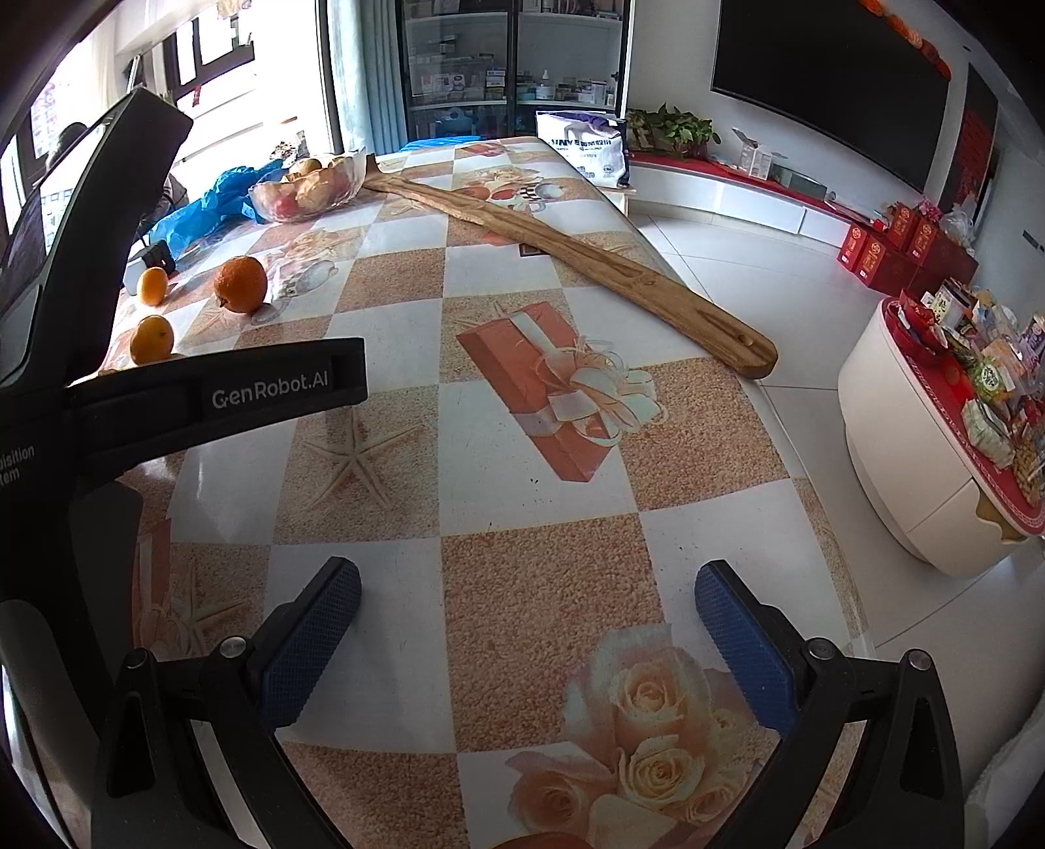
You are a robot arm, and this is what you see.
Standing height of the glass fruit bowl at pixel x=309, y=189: 4 centimetres
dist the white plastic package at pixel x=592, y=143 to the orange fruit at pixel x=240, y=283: 150 centimetres
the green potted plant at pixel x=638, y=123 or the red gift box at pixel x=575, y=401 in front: the red gift box
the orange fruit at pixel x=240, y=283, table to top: 3 centimetres
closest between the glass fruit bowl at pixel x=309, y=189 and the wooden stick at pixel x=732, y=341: the wooden stick
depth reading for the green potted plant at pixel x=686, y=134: 132 centimetres
